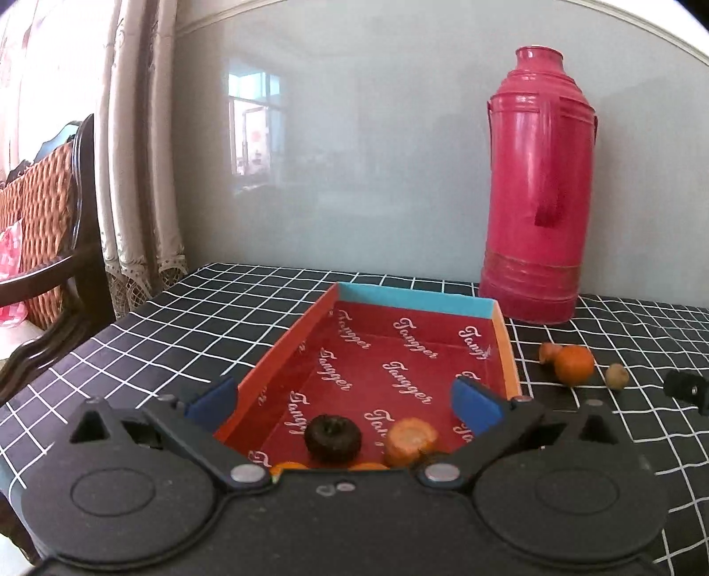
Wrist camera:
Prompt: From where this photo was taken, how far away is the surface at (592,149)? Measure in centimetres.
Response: 29.7

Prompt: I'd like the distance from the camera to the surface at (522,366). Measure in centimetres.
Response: 29.8

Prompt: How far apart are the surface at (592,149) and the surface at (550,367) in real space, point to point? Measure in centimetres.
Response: 27.6

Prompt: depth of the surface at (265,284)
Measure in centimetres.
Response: 50.8

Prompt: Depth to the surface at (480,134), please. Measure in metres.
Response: 0.442

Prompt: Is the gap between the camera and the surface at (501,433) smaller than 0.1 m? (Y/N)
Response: Y.

